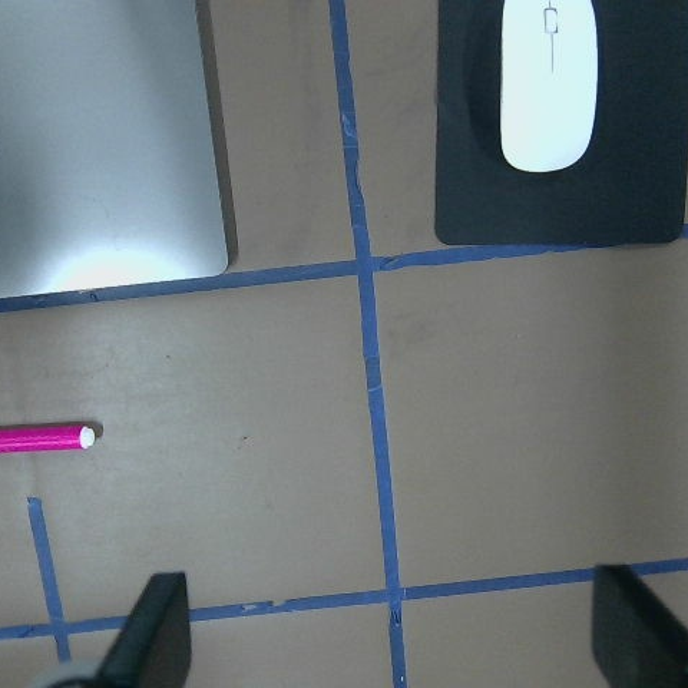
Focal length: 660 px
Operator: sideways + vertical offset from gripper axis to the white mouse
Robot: 118 mm right; 192 mm up.
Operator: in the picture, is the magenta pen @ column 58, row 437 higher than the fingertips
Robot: Yes.
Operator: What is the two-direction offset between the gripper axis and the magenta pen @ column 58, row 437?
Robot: 201 mm left; 31 mm down.
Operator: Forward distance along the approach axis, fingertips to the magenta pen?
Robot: 285 mm.
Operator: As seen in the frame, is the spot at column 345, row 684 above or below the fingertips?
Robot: Below.
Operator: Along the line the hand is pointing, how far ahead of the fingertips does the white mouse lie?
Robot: 267 mm.
